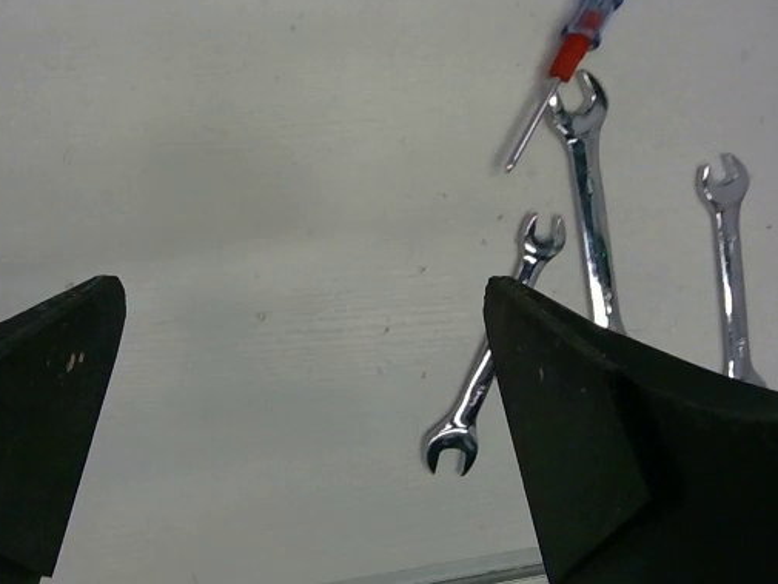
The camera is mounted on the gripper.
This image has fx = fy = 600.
Hauling the longer wrench at (x=580, y=125) over to the shorter wrench at (x=456, y=430), which side of the longer wrench at (x=580, y=125) is the trailing side, left or right? Return JSON. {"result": "right"}
Is this statement false or true: the longer wrench at (x=580, y=125) is not to the left of the shorter wrench at (x=456, y=430)? Return JSON. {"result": "true"}
